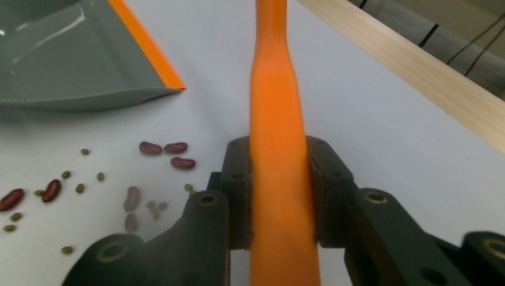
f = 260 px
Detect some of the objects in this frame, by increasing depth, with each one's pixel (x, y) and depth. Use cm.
red kidney bean: [131, 223]; 15.5 cm
red kidney bean: [53, 188]; 16.1 cm
red kidney bean: [133, 196]; 16.4 cm
red kidney bean: [179, 162]; 17.8 cm
red kidney bean: [144, 147]; 18.3 cm
red kidney bean: [180, 147]; 18.4 cm
gray dustpan: [56, 55]; 22.8 cm

